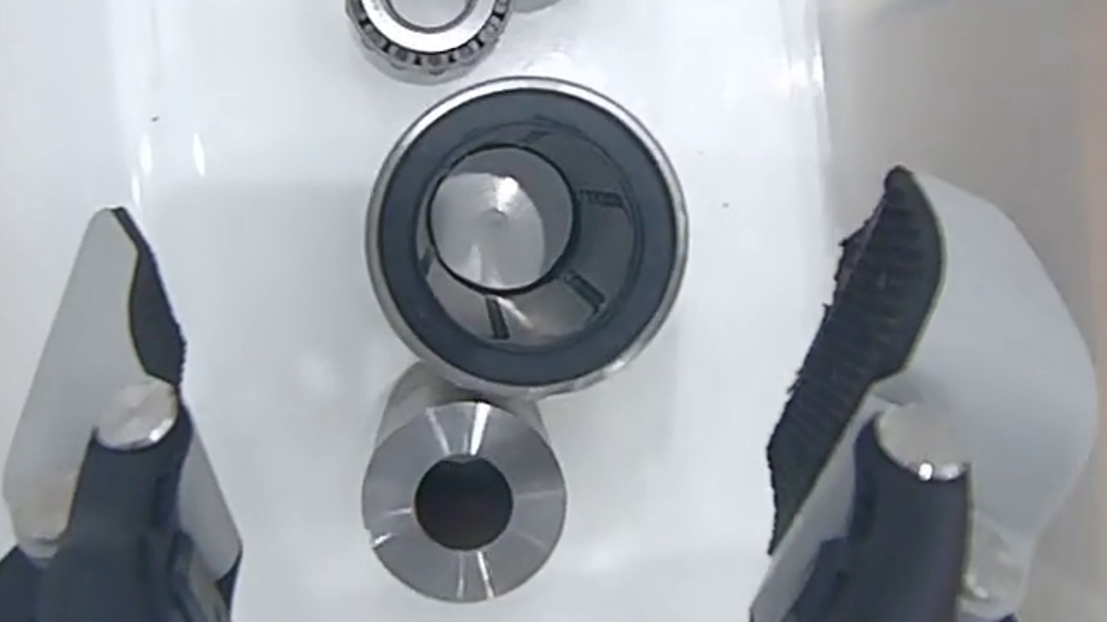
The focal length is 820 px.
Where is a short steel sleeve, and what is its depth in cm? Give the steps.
Pixel: (463, 501)
Edge pixels: (432, 597), (496, 399)
Apparent span = sqrt((496 - 432)^2 + (597 - 399)^2) = 208 px
Actual span ≈ 3.7 cm
Distance from the camera = focal length * actual span / apparent span = 820 * 3.7 / 208 = 14.6 cm
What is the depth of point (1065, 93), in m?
0.128
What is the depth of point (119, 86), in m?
0.193
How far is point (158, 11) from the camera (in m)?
0.193
